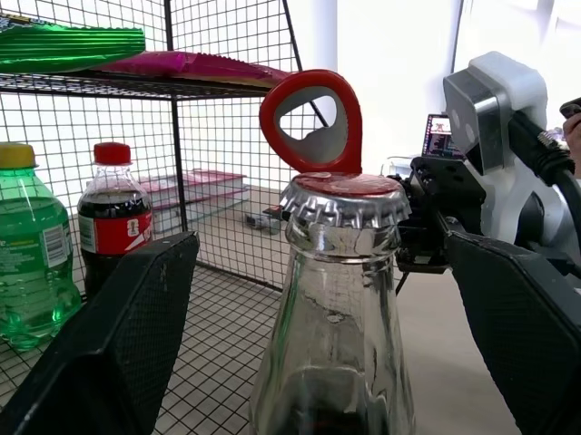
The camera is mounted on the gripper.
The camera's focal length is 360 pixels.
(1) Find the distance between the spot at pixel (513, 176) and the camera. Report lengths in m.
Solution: 0.156
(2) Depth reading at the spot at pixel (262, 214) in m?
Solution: 0.594
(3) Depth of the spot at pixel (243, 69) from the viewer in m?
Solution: 0.211
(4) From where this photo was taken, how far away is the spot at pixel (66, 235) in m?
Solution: 0.282
